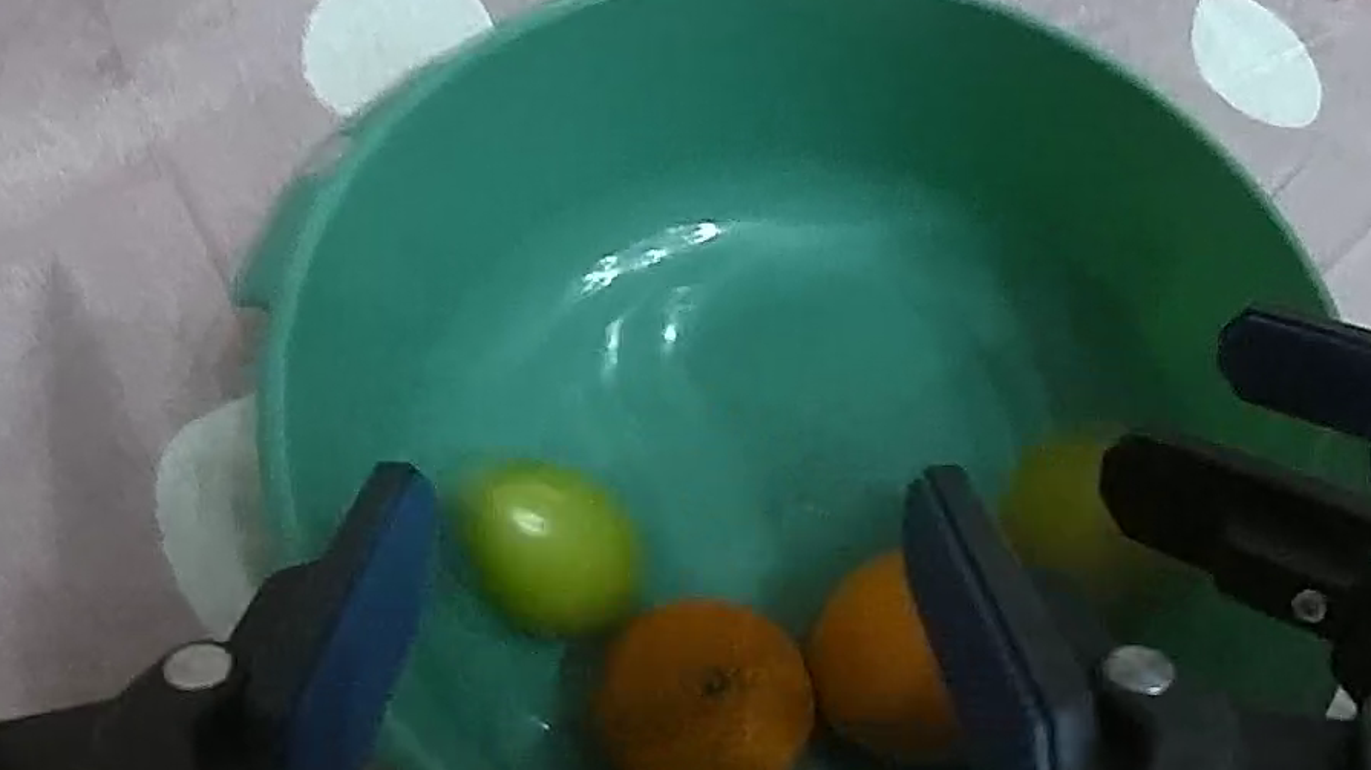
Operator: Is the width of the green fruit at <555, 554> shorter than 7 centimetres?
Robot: yes
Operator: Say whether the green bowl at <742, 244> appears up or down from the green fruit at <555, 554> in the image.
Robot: up
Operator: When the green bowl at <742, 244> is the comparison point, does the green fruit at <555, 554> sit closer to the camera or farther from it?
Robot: closer
